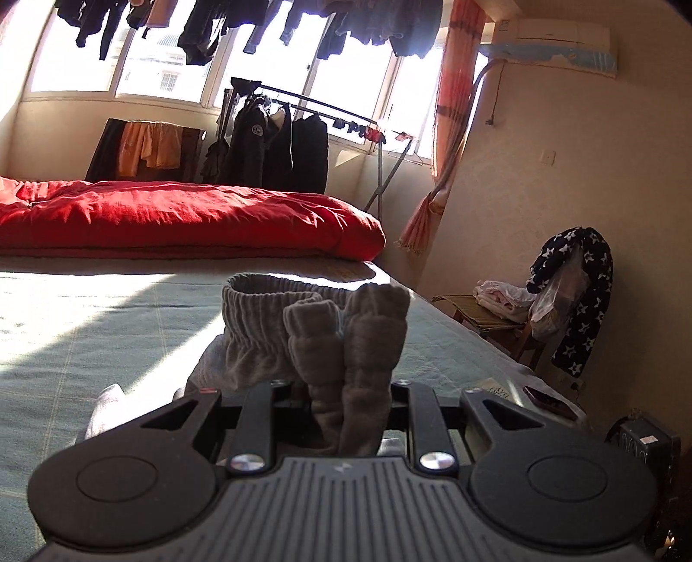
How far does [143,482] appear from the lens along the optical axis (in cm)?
4.5

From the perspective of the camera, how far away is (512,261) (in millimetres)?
1573

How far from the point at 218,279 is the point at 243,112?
46.69 inches

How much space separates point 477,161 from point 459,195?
0.253 metres

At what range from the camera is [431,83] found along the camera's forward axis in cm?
220.5

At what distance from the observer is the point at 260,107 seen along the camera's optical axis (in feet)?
4.796

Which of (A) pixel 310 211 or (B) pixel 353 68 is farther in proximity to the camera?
(B) pixel 353 68

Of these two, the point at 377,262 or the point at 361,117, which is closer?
the point at 361,117

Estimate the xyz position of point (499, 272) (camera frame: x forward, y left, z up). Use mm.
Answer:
(1641, -864, 114)

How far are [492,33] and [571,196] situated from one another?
1.342 metres

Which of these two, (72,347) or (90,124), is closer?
(72,347)

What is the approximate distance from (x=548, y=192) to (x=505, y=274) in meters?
0.513

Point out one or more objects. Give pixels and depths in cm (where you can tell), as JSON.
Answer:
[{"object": "star-patterned dark garment", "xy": [587, 297], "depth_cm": 97.5}, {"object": "waistband", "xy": [268, 303]}]

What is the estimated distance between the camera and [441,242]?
202.8 cm

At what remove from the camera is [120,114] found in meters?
1.586

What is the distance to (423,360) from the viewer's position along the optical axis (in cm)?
61.0

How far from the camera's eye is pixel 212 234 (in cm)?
78.3

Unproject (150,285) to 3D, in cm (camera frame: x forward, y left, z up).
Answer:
(58.0, 39.4, 1.6)
